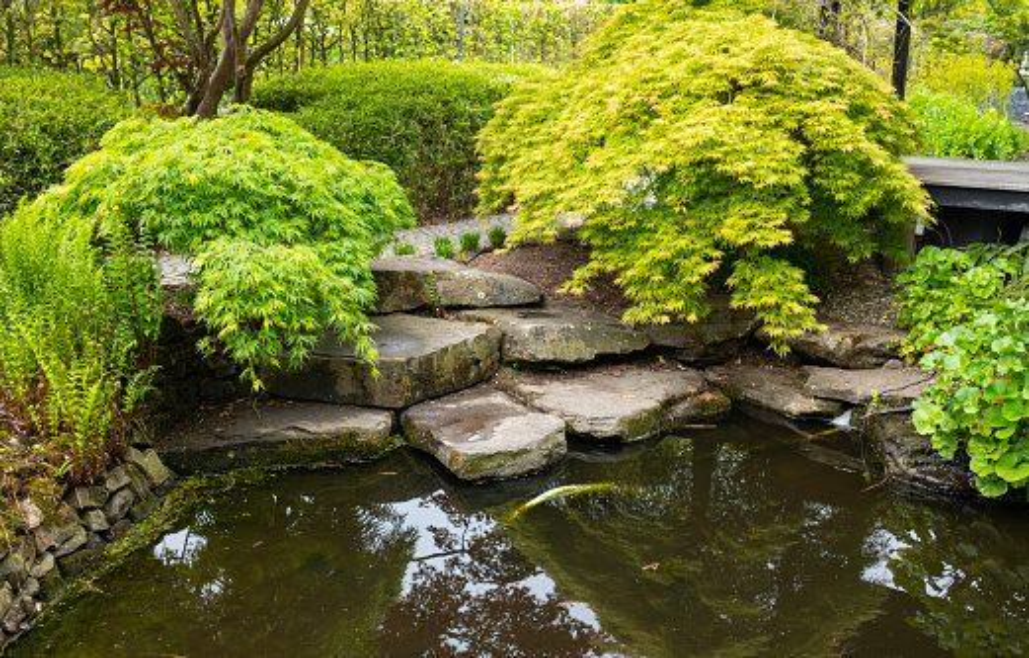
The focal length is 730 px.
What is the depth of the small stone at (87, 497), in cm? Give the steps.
Opposite edges: (67, 500), (107, 493)
True span ≈ 17.5 cm
Span in the image = √((107 − 67)² + (500 − 493)²) = 41 px
Depth = focal length × true span / span in the image = 730 × 17.5 / 41 = 311.6 cm
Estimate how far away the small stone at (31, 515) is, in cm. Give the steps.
Opposite edges: (24, 499), (38, 527)
True span ≈ 12.3 cm
Span in the image = √((38 − 24)² + (527 − 499)²) = 31 px
Depth = focal length × true span / span in the image = 730 × 12.3 / 31 = 289.6 cm
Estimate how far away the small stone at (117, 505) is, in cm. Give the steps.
Opposite edges: (106, 517), (134, 494)
True span ≈ 16.4 cm
Span in the image = √((134 − 106)² + (517 − 494)²) = 36 px
Depth = focal length × true span / span in the image = 730 × 16.4 / 36 = 332.6 cm
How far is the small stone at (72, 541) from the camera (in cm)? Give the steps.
Opposite edges: (83, 527), (55, 556)
True span ≈ 17.0 cm
Span in the image = √((83 − 55)² + (556 − 527)²) = 40 px
Depth = focal length × true span / span in the image = 730 × 17.0 / 40 = 310.2 cm
